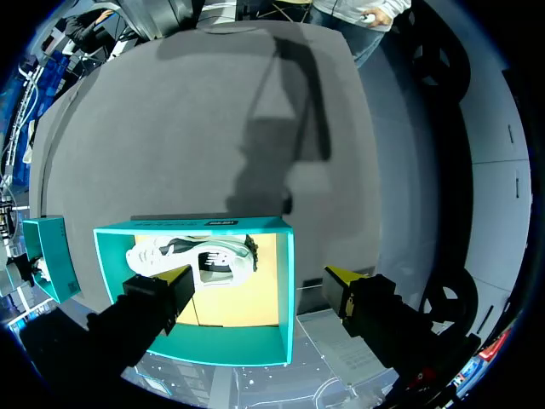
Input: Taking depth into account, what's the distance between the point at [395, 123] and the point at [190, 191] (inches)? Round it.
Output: Roughly 56 in.
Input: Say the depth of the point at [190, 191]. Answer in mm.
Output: Its depth is about 370 mm.
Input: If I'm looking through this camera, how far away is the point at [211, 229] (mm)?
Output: Roughly 246 mm.
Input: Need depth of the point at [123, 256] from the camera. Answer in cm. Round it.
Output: I'd say 31 cm.
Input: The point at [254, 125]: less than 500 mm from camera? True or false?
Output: true
